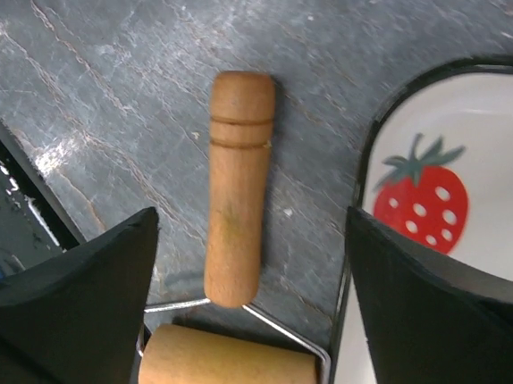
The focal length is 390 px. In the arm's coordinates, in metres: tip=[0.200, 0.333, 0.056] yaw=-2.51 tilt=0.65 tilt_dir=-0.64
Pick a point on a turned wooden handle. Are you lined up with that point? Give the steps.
Turned wooden handle: pixel (240, 188)
Where the gripper would land if lowered vertically: (268, 187)
Gap right in the picture ≈ -0.011 m
Gap up in the picture ≈ 0.002 m
Picture right, in the arm's axes = (cos(yaw), sin(yaw)) = (cos(-2.51), sin(-2.51)) = (-0.807, -0.590)
Picture up, in the arm's axes = (-sin(yaw), cos(yaw)) = (0.590, -0.807)
Move = gap right × picture right + gap up × picture up = -0.011 × (-0.807, -0.590) + 0.002 × (0.590, -0.807) = (0.010, 0.005) m
New position = tip + move = (0.200, 0.333) + (0.010, 0.005) = (0.210, 0.338) m
Distance to move = √(0.010² + 0.005²) = 0.011 m
Lined up (within 0.02 m)? 0.011 < 0.02, so yes
